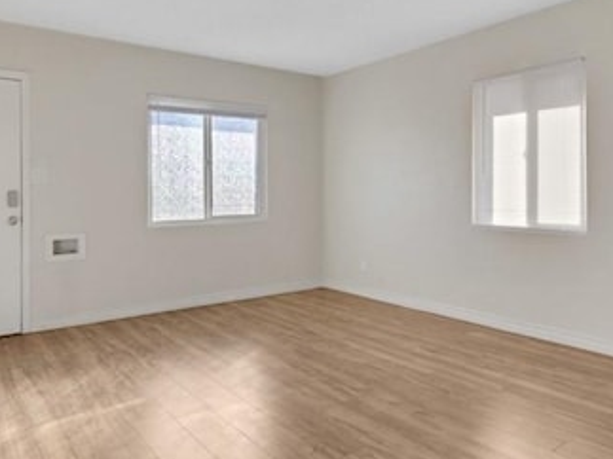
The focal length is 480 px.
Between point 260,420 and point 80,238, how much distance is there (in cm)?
259

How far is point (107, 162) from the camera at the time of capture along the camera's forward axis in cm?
432

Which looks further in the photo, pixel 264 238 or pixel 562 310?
pixel 264 238

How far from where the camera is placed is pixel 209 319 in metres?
4.44

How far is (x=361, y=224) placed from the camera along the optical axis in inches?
214

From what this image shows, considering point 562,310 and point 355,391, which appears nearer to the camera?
point 355,391

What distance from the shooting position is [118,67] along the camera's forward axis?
4.30m

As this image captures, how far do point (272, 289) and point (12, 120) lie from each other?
305 cm

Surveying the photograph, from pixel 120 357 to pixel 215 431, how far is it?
1.35 metres

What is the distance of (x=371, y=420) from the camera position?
2541 millimetres

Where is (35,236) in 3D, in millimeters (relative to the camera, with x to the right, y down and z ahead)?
(-2262, 42, 3990)

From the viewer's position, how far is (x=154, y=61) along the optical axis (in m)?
4.50

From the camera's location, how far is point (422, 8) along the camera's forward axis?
358 cm

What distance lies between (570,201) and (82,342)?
3.85 metres

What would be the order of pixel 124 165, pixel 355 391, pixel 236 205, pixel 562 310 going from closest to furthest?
pixel 355 391, pixel 562 310, pixel 124 165, pixel 236 205

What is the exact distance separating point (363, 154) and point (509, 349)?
2583 millimetres

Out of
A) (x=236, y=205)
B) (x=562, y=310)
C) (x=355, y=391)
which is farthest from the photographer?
(x=236, y=205)

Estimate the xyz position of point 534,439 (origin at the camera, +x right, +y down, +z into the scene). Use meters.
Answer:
(1.06, 0.97, 2.35)

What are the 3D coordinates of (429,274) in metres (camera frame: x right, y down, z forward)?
(1.17, 0.41, 4.71)

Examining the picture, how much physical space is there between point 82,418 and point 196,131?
10.1 feet

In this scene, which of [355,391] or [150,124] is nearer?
[355,391]

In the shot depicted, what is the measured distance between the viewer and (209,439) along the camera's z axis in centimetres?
235

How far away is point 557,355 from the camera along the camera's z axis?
3477mm
